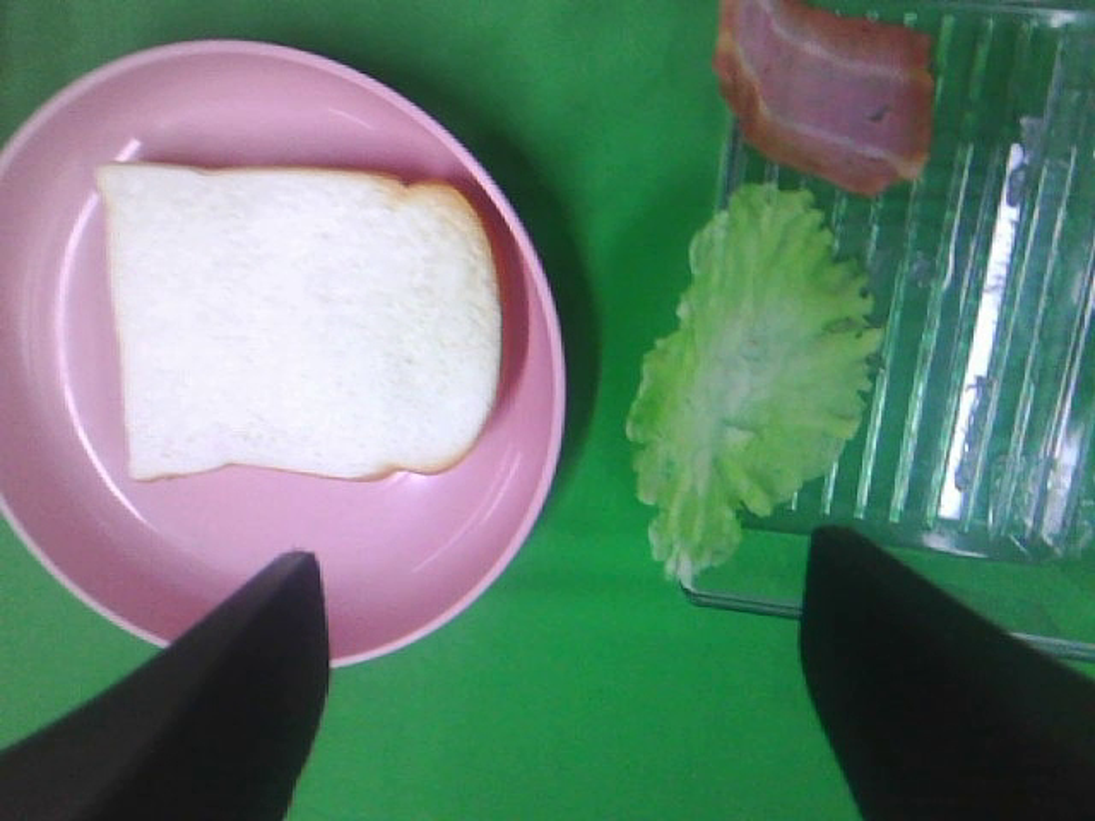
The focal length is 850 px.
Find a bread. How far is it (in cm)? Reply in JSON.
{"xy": [310, 312], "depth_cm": 26.9}
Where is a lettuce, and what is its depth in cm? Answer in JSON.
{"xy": [746, 409], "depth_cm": 26.0}
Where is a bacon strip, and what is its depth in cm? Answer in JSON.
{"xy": [830, 93], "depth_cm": 25.6}
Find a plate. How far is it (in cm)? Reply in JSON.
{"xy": [408, 546], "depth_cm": 30.2}
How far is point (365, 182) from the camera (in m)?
0.261
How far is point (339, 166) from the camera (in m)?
0.278
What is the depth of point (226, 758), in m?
0.088
